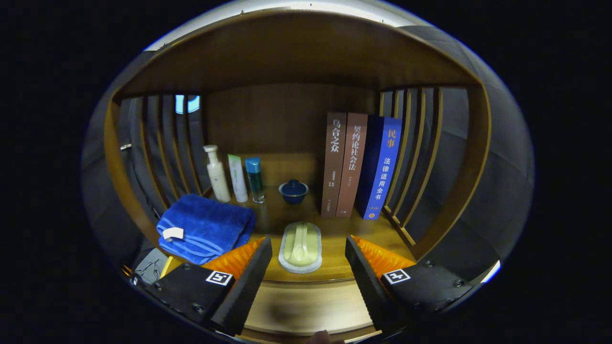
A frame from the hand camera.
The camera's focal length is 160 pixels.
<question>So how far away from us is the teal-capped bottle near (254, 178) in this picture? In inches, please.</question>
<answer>The camera is 14.8 inches from the teal-capped bottle near (254, 178).</answer>
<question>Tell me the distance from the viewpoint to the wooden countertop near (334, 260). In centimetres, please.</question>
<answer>Approximately 24.8 centimetres.</answer>
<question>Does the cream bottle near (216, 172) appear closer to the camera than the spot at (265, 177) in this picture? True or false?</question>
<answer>True</answer>
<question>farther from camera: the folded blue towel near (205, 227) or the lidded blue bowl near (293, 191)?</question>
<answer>The lidded blue bowl.</answer>
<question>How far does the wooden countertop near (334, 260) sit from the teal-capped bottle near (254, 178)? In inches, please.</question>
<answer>Somewhere around 11.2 inches.</answer>
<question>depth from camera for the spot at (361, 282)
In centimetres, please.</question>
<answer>I'd say 8.1 centimetres.</answer>
